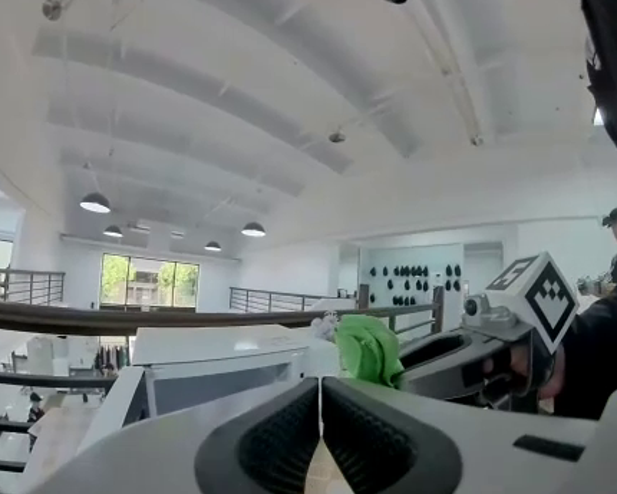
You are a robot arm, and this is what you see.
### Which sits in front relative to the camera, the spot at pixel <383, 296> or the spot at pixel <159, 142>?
spot at pixel <159, 142>

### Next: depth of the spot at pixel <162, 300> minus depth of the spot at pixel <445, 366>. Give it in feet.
17.7

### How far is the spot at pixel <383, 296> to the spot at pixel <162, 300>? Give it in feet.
19.9

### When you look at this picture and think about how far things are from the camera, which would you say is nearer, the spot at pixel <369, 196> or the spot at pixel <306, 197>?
spot at pixel <369, 196>

